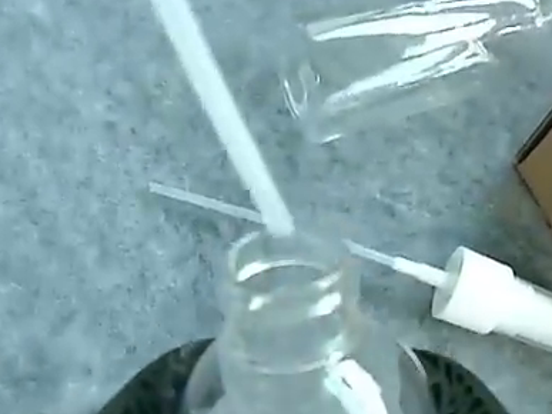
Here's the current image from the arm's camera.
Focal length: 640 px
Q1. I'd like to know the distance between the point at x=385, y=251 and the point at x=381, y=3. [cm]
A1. Somewhere around 10.0 cm.

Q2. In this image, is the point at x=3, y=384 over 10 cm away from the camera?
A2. yes

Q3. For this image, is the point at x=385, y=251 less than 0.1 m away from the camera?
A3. no

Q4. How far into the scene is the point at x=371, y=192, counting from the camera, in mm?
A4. The depth is 214 mm.

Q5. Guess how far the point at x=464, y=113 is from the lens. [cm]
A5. Roughly 22.8 cm from the viewpoint.

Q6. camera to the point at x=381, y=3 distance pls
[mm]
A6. Roughly 246 mm.

